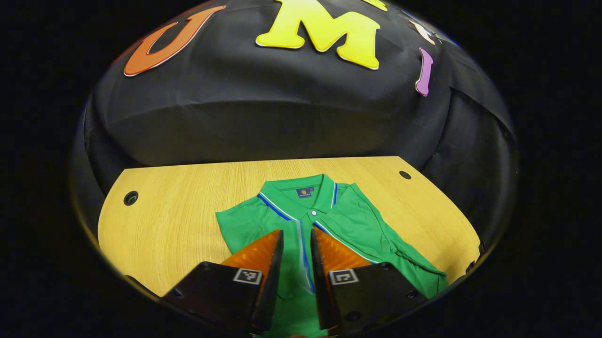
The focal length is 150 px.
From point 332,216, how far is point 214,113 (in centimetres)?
34.4

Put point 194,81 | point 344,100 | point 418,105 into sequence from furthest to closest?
point 418,105 → point 344,100 → point 194,81

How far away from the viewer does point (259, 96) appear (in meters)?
0.282

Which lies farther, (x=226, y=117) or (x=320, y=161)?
(x=320, y=161)

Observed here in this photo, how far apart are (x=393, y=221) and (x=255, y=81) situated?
1.406 feet

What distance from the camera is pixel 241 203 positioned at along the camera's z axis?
252 millimetres

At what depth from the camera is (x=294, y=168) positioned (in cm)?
37.5

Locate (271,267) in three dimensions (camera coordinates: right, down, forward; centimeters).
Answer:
(-1.9, 7.1, 8.0)

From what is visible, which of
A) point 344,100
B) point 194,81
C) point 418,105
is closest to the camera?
point 194,81

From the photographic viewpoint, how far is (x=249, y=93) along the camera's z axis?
27.0 cm

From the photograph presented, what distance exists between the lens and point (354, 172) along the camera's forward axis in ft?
1.276

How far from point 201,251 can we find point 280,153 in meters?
0.319

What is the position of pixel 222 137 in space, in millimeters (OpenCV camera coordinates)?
(-184, -94, 317)

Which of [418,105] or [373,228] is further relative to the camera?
[418,105]

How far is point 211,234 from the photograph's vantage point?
184mm

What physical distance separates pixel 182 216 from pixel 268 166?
0.238 metres

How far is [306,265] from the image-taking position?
0.168 m

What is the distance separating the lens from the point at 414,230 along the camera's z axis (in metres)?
0.212

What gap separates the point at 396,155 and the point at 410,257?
1.763 feet

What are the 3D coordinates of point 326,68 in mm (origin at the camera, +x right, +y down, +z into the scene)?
(63, -279, 271)

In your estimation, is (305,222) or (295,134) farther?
(295,134)

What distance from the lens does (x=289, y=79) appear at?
27.2 centimetres

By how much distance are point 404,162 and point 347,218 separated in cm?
46.9
